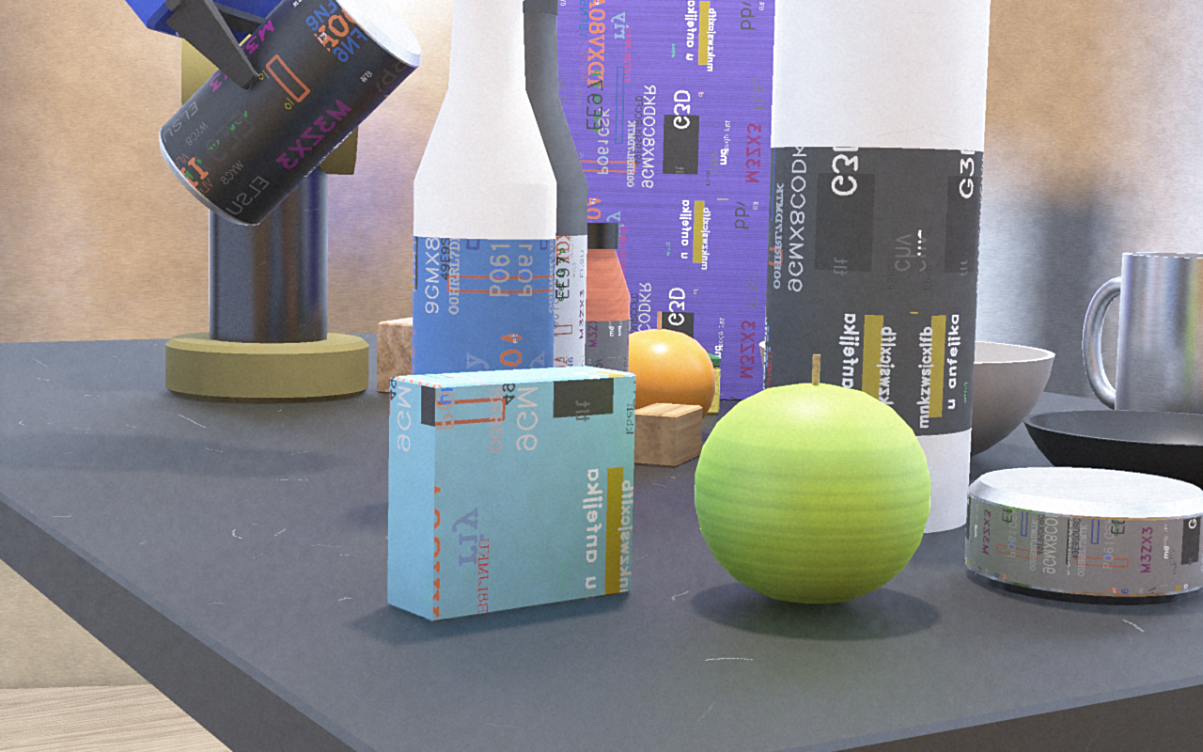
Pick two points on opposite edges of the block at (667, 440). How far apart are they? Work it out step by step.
Physical size ≈ 3.1 cm
Endpoints: (667, 466), (668, 404)
Apparent size = sqrt((668 - 667)^2 + (466 - 404)^2) = 62 px
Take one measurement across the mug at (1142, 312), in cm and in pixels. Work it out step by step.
Physical size ≈ 8.0 cm
Endpoints: (1142, 253), (1142, 410)
Apparent size = 410 - 253 = 157 px
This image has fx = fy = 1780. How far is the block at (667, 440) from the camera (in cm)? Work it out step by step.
Distance = focal length * physical size / apparent size = 1780 * 3.1 / 62 = 89.0 cm
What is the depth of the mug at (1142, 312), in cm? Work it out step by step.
Distance = focal length * physical size / apparent size = 1780 * 8.0 / 157 = 90.7 cm
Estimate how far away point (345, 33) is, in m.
0.823
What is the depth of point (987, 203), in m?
3.503
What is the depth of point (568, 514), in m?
0.587
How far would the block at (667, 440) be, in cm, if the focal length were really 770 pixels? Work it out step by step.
Distance = focal length * physical size / apparent size = 770 * 3.1 / 62 = 38.5 cm
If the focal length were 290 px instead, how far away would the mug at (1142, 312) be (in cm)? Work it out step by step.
Distance = focal length * physical size / apparent size = 290 * 8.0 / 157 = 14.8 cm
